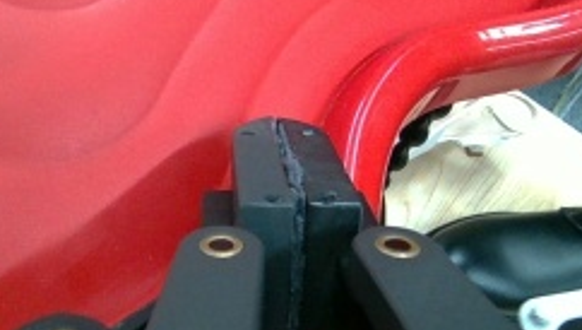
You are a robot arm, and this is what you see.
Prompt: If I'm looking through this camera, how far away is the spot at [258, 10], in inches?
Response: 4.7 inches

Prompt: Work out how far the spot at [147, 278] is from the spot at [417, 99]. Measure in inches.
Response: 2.9 inches

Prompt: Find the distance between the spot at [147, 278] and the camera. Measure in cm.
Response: 9.8 centimetres

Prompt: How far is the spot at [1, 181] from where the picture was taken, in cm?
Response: 8.7 centimetres

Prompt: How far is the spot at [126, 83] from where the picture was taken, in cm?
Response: 10.0 centimetres

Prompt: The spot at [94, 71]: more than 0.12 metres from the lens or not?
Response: no

